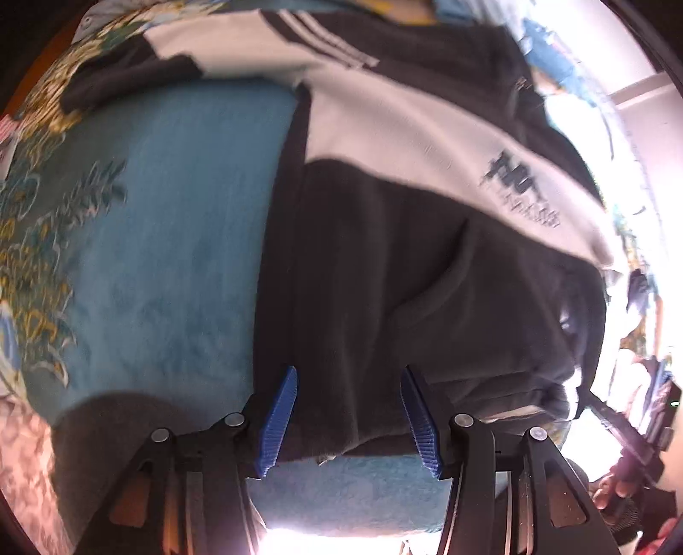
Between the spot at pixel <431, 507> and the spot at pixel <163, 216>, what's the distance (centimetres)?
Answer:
34.5
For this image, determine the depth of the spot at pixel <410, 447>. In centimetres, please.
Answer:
17.8
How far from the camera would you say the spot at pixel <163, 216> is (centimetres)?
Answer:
15.2
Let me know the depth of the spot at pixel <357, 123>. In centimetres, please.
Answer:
17.7
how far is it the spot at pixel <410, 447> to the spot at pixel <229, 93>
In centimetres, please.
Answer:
33.4
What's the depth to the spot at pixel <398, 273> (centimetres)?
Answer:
17.7
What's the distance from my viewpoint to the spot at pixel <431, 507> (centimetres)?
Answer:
18.8
